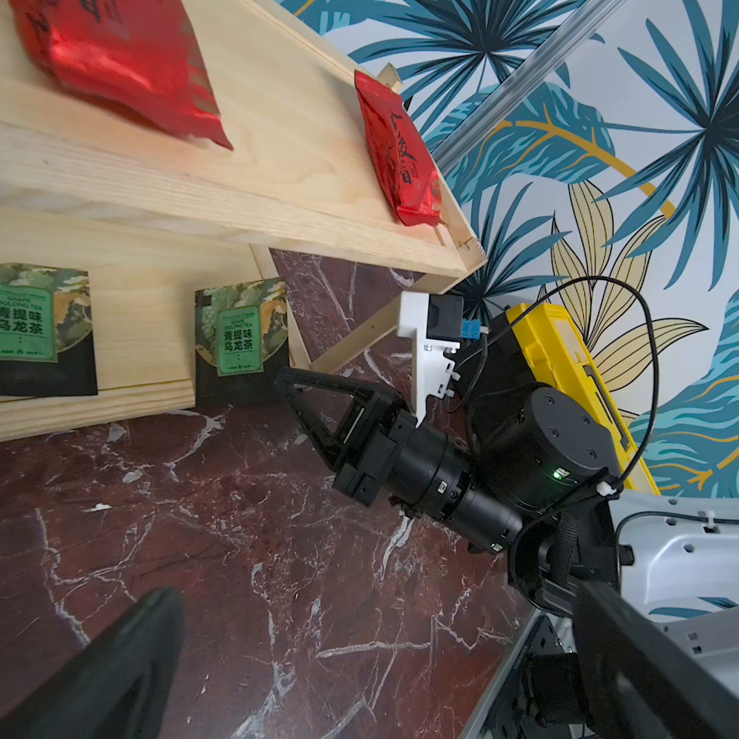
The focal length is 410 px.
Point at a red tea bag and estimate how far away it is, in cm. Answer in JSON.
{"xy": [404, 167], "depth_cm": 26.9}
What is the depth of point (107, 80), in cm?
12.5
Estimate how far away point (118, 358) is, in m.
0.30
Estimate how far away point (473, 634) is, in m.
0.48
